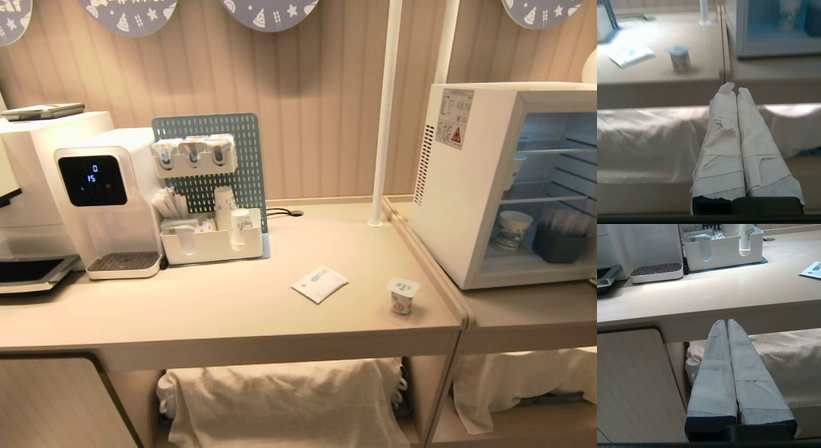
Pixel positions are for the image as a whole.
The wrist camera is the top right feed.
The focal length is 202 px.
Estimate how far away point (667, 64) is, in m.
0.63
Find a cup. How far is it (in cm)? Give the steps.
Position in the image: (679, 58)
Edge pixels: (675, 45), (686, 70)
Size in the image = sqrt((686 - 675)^2 + (70 - 45)^2) = 27 px
Real size ≈ 7.5 cm
Depth = focal length * real size / size in the image = 202 * 7.5 / 27 = 56.1 cm
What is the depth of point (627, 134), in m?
0.88
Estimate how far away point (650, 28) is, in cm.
90.5
